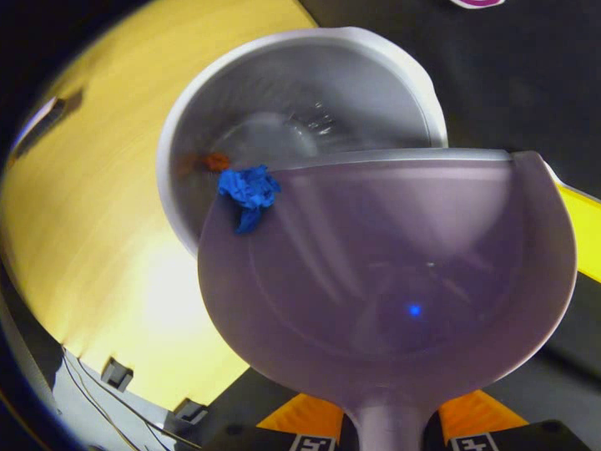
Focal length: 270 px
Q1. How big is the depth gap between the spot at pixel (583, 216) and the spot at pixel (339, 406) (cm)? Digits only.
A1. 3.8

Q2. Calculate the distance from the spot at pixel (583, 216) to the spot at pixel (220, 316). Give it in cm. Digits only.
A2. 27.7

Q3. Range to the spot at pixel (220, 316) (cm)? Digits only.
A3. 13.2

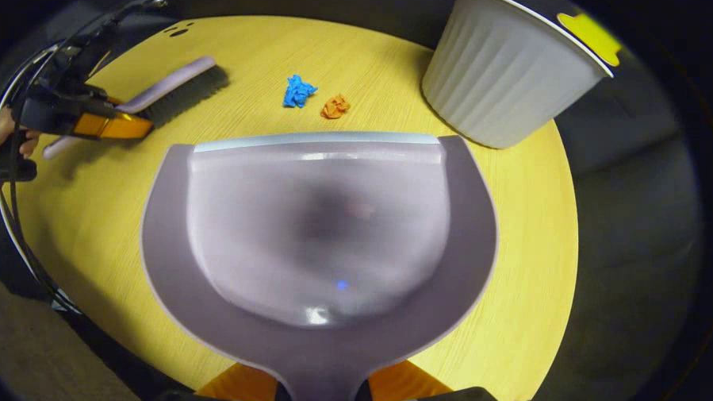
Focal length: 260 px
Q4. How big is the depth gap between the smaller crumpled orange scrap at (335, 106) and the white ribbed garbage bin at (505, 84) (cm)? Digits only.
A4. 7.4

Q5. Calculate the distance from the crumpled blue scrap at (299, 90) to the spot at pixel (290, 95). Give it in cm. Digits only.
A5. 1.3

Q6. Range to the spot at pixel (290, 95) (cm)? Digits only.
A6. 26.8

